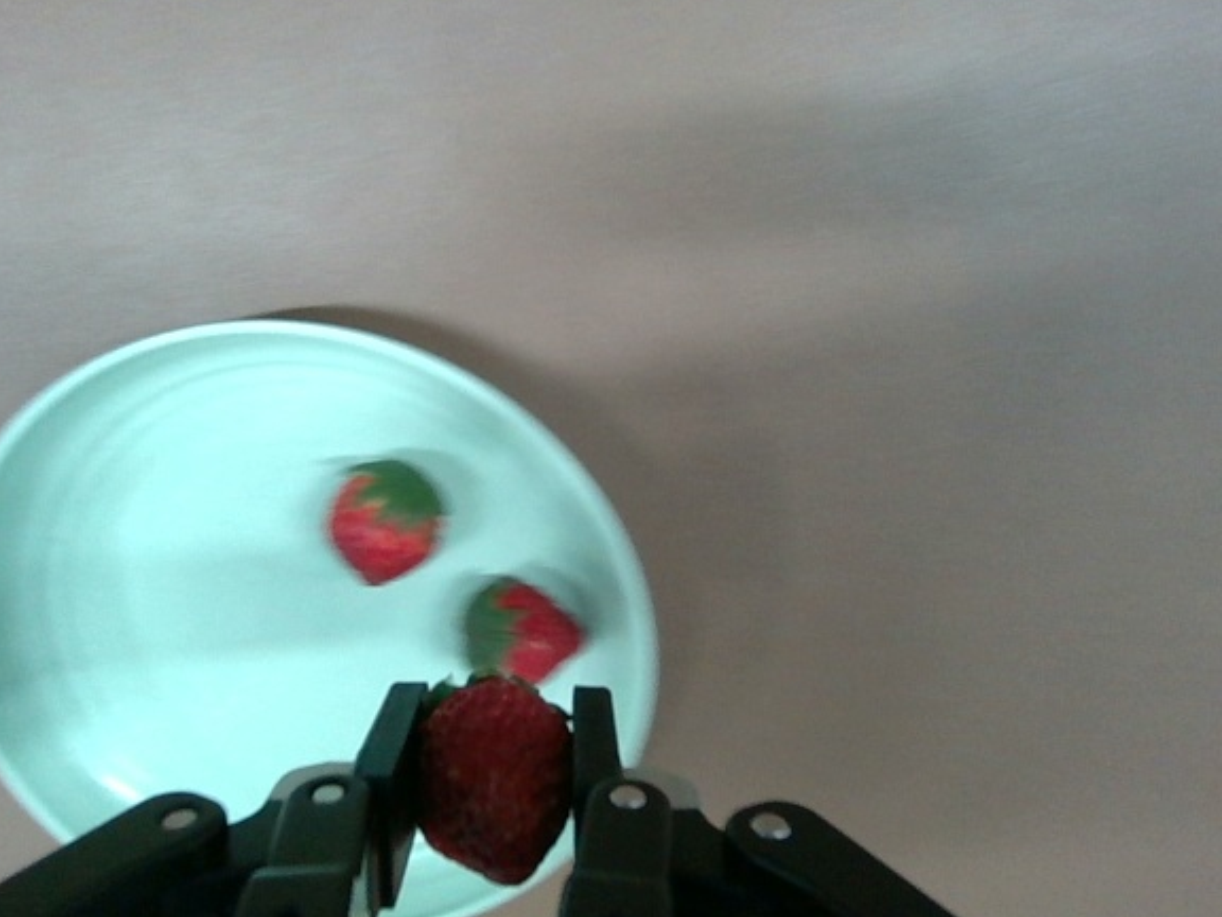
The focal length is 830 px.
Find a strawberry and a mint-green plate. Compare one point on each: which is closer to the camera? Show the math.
Strawberry: pixel (493, 788), depth ≈ 13.4 cm
Mint-green plate: pixel (158, 629), depth ≈ 25.0 cm
Depths: 13.4 < 25.0
Answer: strawberry
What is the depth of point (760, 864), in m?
0.103
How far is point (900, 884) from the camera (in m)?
0.098
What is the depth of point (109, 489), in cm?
23.3
